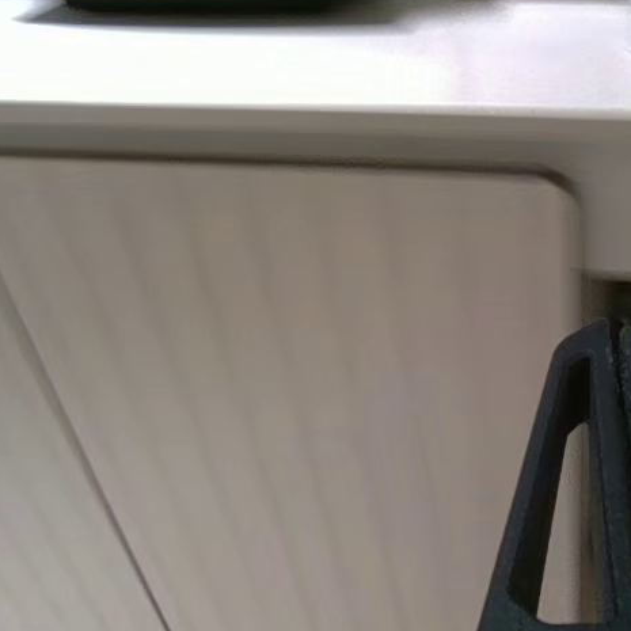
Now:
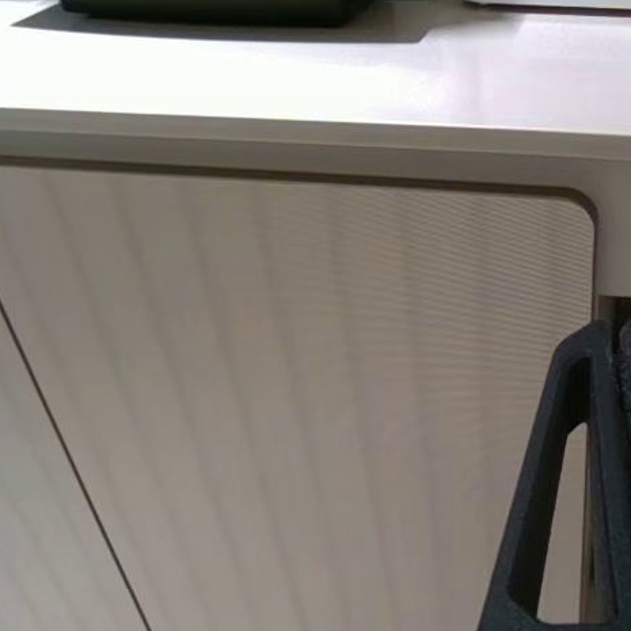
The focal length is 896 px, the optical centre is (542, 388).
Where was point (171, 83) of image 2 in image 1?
[161, 74]
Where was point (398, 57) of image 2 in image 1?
[384, 43]
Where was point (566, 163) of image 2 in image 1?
[544, 142]
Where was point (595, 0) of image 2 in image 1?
out of view
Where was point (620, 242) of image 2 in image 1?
[602, 221]
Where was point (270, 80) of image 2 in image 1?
[257, 69]
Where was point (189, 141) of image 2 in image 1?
[177, 131]
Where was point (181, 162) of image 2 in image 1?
[170, 151]
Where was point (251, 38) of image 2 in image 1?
[242, 29]
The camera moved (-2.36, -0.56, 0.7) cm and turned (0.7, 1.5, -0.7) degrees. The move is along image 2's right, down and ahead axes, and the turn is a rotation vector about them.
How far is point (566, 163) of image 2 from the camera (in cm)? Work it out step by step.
In image 1: (544, 142)
Lens distortion: small
Corrected for the turn = (544, 142) rotated by (-0.7, -1.5, 0.7) degrees = (524, 154)
Shift in x = 524 - 566 = -42 px
Pixels from centre = 524 - 542 = -18 px
Depth = (focal length * move right - pixels from centre * move ahead) / shift = (896 * (-2.36) - (-18) * 0.7) / (-42) = (-2114.56 - (-12.6)) / (-42) = -2101.96 / (-42) = 50.0 cm
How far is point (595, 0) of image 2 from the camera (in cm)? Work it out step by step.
In image 1: out of view, so can't triangulate
Estimated depth ≈ 66.1 cm
